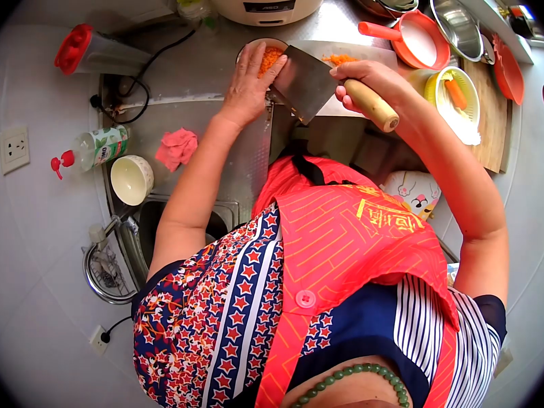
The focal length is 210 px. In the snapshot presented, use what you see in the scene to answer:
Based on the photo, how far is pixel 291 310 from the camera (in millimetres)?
146

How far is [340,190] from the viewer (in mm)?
254

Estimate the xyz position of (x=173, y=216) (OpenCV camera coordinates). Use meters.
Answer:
(-0.160, 0.021, 0.315)

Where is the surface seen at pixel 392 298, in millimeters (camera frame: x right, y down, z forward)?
(110, 86, 154)

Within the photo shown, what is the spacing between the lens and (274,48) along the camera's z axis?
37.1 cm

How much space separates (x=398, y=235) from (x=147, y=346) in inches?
11.13

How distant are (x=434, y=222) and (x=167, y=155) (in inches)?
50.17

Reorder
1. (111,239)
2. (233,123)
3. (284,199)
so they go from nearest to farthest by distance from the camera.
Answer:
(284,199) → (233,123) → (111,239)

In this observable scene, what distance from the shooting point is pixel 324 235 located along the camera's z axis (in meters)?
0.202

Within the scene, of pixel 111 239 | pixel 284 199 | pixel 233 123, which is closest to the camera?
pixel 284 199

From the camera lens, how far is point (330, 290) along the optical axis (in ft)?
0.541

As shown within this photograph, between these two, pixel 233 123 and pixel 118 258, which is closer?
pixel 233 123

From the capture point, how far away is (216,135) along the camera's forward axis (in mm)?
333

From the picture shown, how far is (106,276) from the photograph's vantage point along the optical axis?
18.06 inches

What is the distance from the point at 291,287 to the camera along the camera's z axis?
162mm

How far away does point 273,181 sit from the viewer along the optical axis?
525mm

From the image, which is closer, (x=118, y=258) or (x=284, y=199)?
(x=284, y=199)

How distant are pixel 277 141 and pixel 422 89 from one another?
3.107 feet

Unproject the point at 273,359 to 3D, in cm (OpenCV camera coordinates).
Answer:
(0.2, 11.0, 11.8)

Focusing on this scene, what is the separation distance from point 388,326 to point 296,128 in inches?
47.37

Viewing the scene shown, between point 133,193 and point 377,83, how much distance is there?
24.24 inches

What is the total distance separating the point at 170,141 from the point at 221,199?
21.8cm
